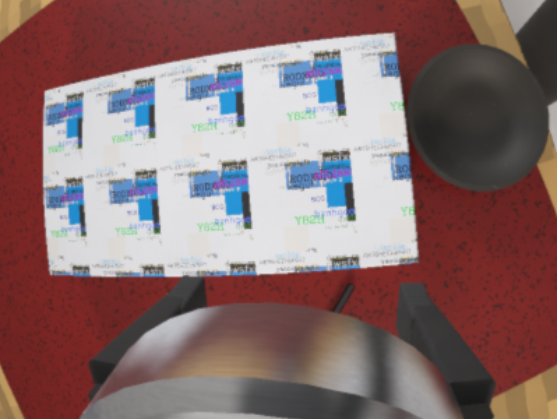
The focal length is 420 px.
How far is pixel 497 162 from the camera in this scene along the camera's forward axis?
0.698ft

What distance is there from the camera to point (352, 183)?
20.4 centimetres

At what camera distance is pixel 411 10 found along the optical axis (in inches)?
8.93

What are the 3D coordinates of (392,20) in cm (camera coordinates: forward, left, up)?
(22.9, -6.8, 11.5)

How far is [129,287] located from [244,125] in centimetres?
13.9

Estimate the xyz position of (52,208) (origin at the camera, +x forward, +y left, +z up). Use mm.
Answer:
(243, 145, -2)

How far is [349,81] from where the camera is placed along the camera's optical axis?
203 mm

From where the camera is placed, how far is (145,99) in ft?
0.745

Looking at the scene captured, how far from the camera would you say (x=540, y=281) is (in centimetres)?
21.5

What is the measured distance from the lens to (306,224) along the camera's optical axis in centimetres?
20.9

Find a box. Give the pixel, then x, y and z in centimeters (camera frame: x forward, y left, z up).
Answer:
[232, 165], at (21.7, 2.4, 2.3)

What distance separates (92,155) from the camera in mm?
235

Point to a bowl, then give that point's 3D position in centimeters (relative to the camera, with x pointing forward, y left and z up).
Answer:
[478, 118], at (21.7, -11.4, 5.2)
